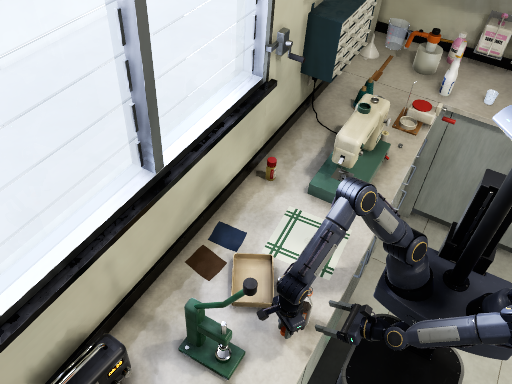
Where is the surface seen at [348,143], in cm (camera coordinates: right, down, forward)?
(34.5, -18.1, 179.8)

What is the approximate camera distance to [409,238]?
4.876ft

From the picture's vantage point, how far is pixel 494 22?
8.505 ft

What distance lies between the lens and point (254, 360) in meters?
1.442

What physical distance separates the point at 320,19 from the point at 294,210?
2.519ft

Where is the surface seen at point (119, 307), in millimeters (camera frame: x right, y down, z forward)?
(-418, 354, 1476)

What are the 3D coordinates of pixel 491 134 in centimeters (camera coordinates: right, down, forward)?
(121.1, -29.6, 247.8)

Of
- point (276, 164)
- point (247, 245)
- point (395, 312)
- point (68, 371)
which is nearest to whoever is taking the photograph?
point (68, 371)

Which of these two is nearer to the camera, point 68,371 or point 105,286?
point 68,371

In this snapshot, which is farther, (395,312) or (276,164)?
(276,164)

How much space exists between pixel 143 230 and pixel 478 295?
1136 mm

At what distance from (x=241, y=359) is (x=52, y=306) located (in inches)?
22.01

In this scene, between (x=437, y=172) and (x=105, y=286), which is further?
(x=437, y=172)

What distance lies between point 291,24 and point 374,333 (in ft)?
3.800

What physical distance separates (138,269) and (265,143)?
82.6 centimetres

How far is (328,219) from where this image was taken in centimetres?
132.6

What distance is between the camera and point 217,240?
1757 millimetres

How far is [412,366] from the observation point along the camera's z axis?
6.960 ft

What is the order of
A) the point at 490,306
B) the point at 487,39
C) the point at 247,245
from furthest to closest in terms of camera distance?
the point at 487,39, the point at 247,245, the point at 490,306

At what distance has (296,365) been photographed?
1.438 m

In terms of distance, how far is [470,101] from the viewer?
8.220 ft

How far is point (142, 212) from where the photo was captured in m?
1.356

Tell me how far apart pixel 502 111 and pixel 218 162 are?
92.1 cm
